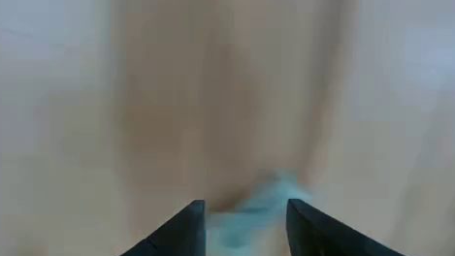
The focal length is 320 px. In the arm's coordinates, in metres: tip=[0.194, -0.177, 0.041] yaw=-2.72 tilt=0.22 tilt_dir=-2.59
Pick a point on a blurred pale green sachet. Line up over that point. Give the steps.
Blurred pale green sachet: pixel (248, 236)
Spot straight below the gripper: (218, 164)
Error right in the picture ≈ 0.018 m
Error up in the picture ≈ -0.044 m
Picture right, in the arm's axes = (cos(yaw), sin(yaw)) = (cos(-2.72), sin(-2.72)) = (-0.912, -0.409)
Picture up, in the arm's axes = (-sin(yaw), cos(yaw)) = (0.409, -0.912)
Move = error right × picture right + error up × picture up = 0.018 × (-0.912, -0.409) + (-0.044) × (0.409, -0.912) = (-0.034, 0.033) m
Goal = tip + move = (0.194, -0.177) + (-0.034, 0.033) = (0.160, -0.144) m
Distance to move = √((-0.034)² + 0.033²) = 0.047 m
Lined up before moving (within 0.02 m)? 0.047 ≥ 0.02, so no
